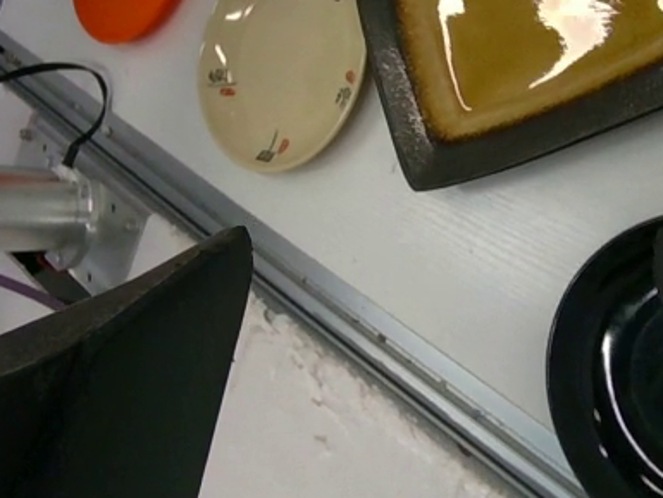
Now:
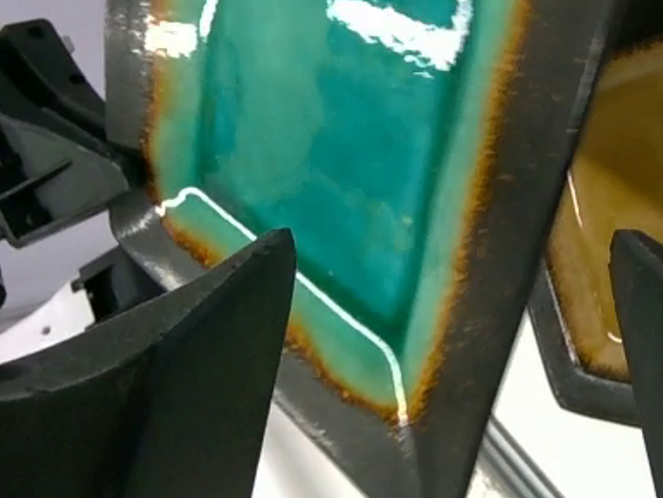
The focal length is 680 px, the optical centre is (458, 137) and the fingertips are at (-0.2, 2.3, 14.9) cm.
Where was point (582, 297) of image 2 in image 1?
[436, 81]
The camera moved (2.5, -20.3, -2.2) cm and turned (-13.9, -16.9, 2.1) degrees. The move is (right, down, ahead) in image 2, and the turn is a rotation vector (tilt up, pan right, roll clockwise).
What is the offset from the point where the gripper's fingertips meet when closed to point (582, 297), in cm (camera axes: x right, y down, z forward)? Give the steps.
Same point in image 1: (436, 81)
Lens distortion: small
Without the rotation = (436, 81) rotated by (13.9, 16.9, -2.1) degrees = (641, -101)
Shift in y = -101 - 297 = -398 px
Pixels from centre = -101 - 137 = -238 px
Depth = (focal length × move down - pixels from centre × move ahead) / shift = (680 × (-20.3) - (-238) × (-2.2)) / (-398) = (-13804 - 523.6) / (-398) = -14327.6 / (-398) = 36.0 cm
Right of the camera = (x - centre x) × depth / focal length = (582 - 458) × 36.0 / 680 = 6.6 cm
Down from the camera = (y - centre y) × depth / focal length = (297 - 137) × 36.0 / 680 = 8.5 cm
From the fingertips = (right, down, depth) - fingertips = (6.6, 8.5, 36.0) - (-0.2, 2.3, 14.9) = (6.8, 6.2, 21.1) cm
Would closing now pinch that exact spot? no
